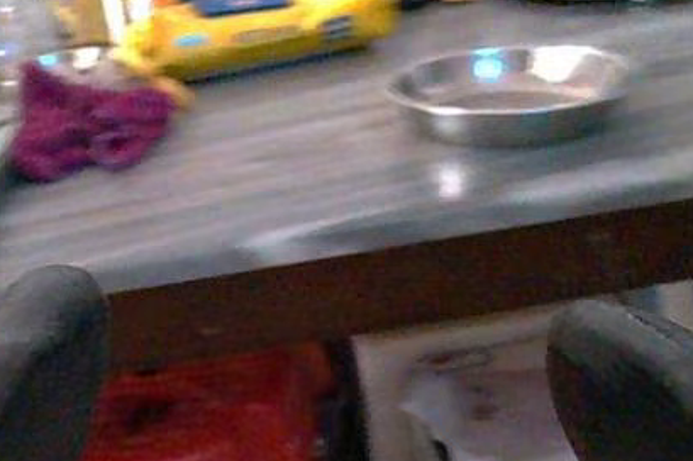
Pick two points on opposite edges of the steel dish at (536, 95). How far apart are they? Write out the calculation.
Physical span ~ 12.9 cm
Edge pixels: (394, 99), (624, 93)
Span in the image = sqrt((624 - 394)**2 + (99 - 93)**2) = 230 px
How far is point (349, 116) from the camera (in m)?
0.487
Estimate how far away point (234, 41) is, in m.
0.606
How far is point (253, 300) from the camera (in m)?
0.360
